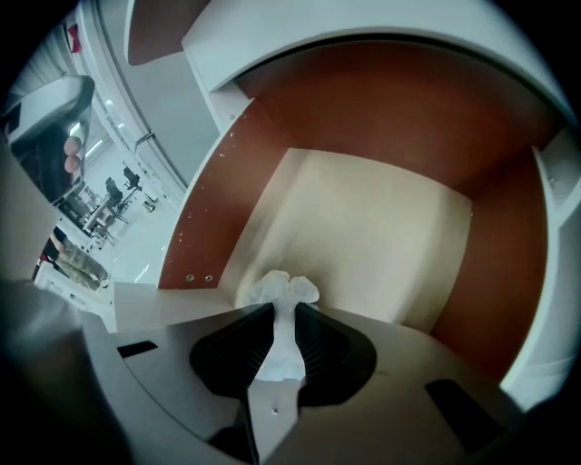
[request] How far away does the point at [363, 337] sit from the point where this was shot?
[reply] 53mm or so.
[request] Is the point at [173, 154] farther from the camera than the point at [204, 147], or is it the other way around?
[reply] Probably the point at [204, 147].
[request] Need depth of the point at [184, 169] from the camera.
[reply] Roughly 381mm.
